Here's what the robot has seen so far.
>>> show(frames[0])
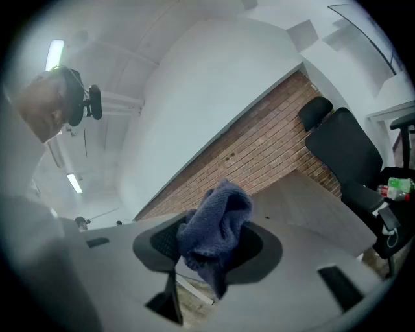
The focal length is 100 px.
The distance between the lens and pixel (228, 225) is 6.8 cm.
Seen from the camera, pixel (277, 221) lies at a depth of 37.6 cm.
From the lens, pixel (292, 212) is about 35.0 cm away.
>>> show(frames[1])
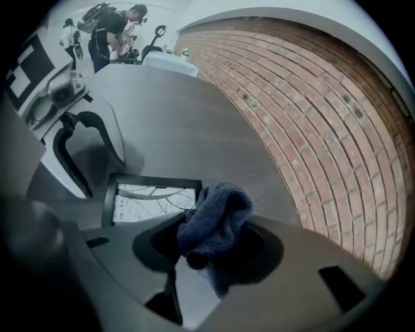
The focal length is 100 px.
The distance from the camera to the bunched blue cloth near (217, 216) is 6.6 cm.
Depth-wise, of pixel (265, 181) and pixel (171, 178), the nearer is pixel (171, 178).
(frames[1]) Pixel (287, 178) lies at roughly 37.2 cm from the camera.
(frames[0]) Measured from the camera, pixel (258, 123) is 77.1 cm away.
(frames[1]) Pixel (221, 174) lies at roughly 23.5 cm from the camera.
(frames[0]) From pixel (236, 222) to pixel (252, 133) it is 90.0 cm.
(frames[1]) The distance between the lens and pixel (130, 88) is 24.3 cm.
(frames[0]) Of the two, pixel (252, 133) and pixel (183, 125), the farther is pixel (183, 125).
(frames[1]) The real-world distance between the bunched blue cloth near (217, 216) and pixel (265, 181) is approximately 31.4 cm.
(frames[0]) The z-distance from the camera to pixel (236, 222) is 6.9 cm.
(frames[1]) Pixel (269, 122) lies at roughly 42.0 cm from the camera.
